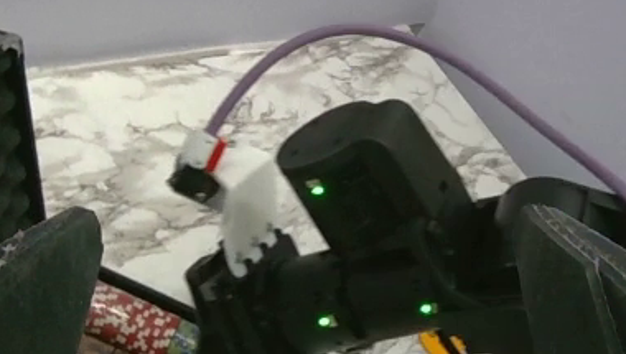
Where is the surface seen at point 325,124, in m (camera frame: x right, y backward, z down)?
(0.006, -0.345, -0.026)

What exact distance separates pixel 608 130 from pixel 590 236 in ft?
2.621

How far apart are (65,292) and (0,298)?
2.5cm

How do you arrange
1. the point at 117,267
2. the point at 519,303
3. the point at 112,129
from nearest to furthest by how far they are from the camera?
the point at 519,303 < the point at 117,267 < the point at 112,129

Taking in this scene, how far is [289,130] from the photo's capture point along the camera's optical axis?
81.1 centimetres

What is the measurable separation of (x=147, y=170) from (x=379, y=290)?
411mm

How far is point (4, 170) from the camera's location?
496mm

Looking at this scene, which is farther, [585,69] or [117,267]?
[585,69]

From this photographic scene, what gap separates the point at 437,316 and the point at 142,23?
21.36 inches

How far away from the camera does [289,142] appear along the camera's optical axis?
35.2 centimetres

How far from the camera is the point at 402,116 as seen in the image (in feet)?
1.086

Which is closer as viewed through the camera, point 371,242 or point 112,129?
point 371,242

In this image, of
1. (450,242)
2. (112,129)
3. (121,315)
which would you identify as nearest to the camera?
(450,242)

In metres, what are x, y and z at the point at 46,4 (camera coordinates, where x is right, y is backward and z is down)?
(-0.252, -0.679, -0.165)

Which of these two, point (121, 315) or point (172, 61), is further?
point (172, 61)

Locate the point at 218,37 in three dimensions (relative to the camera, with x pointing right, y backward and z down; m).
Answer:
(-0.111, -0.839, -0.166)

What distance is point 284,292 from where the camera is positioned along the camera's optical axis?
38.9 centimetres

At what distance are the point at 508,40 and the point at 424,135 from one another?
0.666 metres

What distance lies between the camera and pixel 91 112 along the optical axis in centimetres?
72.6

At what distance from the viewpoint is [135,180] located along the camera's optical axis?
695 millimetres

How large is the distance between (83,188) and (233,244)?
0.318 metres

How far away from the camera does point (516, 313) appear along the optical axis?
1.007 ft

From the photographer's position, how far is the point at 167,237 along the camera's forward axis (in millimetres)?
669
